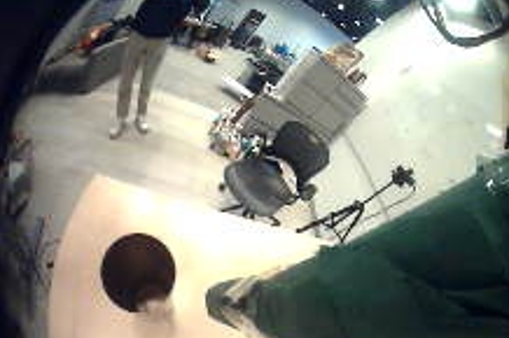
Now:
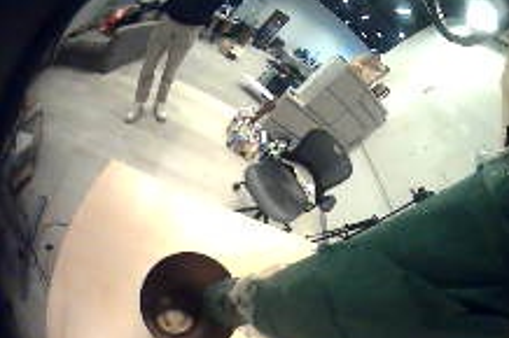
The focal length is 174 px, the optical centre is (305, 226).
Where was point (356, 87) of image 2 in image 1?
[332, 76]
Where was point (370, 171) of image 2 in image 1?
[350, 157]
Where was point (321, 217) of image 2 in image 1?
[305, 208]
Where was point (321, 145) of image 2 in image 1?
[297, 136]
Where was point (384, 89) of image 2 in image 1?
[360, 75]
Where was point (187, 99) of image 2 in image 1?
[168, 107]
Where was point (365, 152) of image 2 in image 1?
[346, 139]
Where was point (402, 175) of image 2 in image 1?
[384, 158]
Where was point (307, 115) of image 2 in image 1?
[286, 109]
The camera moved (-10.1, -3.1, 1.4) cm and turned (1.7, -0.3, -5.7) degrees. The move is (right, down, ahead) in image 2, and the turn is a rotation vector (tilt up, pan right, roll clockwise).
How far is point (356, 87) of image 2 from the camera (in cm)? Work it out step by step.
Match in image 1: (332, 76)
Lens distortion: too large to triangulate
Estimated depth ~ 158.0 cm
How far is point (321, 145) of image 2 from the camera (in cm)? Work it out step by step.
Match in image 1: (297, 136)
Lens distortion: too large to triangulate
Estimated depth ~ 119.0 cm
